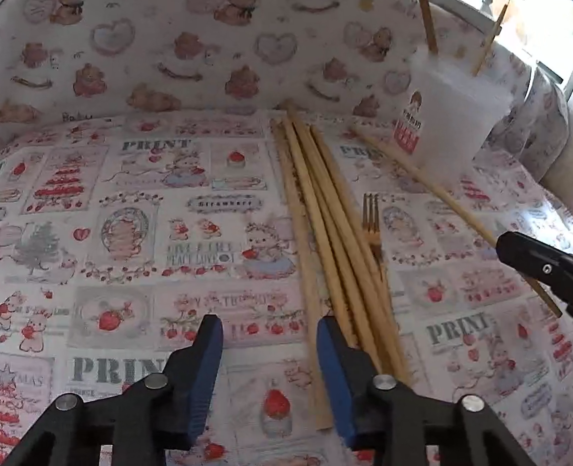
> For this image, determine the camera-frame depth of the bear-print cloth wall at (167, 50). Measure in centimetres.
Close to 19.5 centimetres.
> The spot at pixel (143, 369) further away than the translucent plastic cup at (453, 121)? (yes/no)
No.
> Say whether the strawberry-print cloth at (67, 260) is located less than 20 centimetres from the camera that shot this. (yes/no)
Yes.
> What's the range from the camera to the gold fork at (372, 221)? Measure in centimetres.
It's 19.4 centimetres away.
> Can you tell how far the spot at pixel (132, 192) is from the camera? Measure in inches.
The spot at pixel (132, 192) sits about 6.8 inches away.
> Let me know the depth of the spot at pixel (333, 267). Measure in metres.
0.160 metres from the camera.
